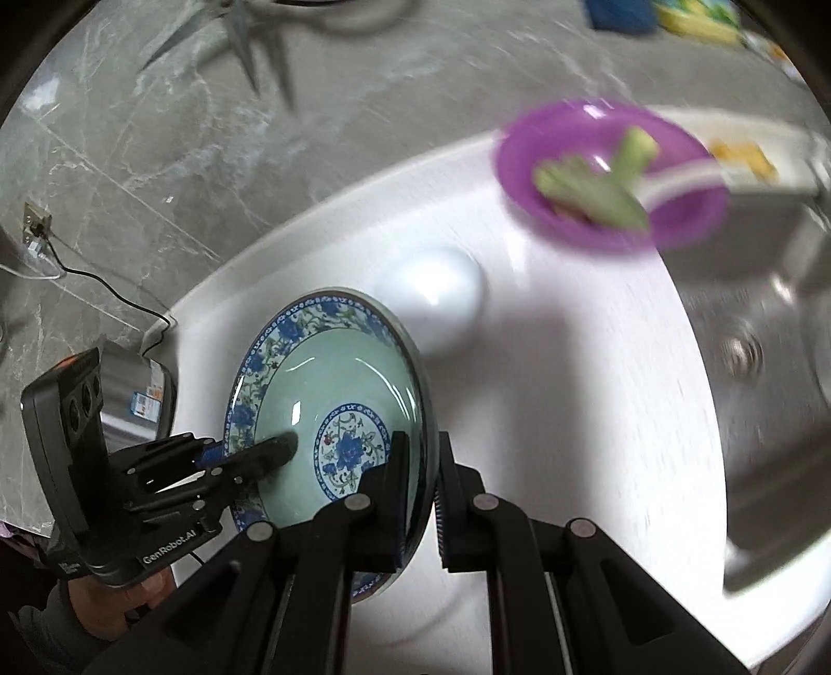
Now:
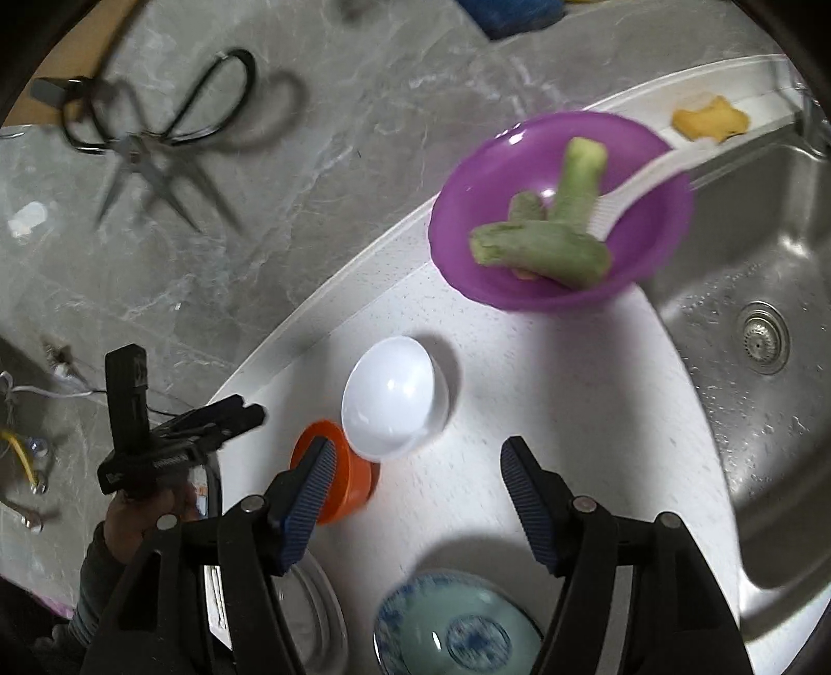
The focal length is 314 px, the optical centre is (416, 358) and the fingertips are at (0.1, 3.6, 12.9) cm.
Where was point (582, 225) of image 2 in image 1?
[630, 191]
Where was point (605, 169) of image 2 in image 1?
[655, 160]
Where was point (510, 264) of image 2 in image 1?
[565, 198]
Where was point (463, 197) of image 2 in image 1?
[532, 137]
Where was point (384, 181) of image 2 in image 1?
[452, 106]
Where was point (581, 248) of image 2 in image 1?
[631, 205]
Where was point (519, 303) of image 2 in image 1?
[562, 233]
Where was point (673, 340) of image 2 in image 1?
[685, 310]
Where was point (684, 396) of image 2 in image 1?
[692, 357]
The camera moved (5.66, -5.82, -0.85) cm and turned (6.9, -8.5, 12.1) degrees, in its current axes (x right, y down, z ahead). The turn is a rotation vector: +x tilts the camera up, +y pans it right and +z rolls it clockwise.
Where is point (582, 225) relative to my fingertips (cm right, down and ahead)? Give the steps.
Same point in image 1: (630, 191)
Lens distortion: too large to triangulate
Depth: about 20.0 cm
Right of the camera: about 12.7 cm
Down from the camera: about -10.2 cm
Offset = (right, down, depth) - fingertips = (12.7, -10.2, 20.0) - (0.1, 3.6, 12.9) = (12.6, -13.8, 7.1) cm
If I closed now, would that point be between the fingertips? no
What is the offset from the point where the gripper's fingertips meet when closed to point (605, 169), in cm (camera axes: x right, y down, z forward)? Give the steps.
Same point in image 1: (655, 160)
Lens distortion: too large to triangulate
Depth: about 18.9 cm
Right of the camera: about 15.6 cm
Down from the camera: about -15.6 cm
Offset = (right, down, depth) - fingertips = (15.6, -15.6, 18.9) - (0.1, 3.6, 12.9) = (15.5, -19.2, 6.0) cm
If I closed now, would that point be between the fingertips? no
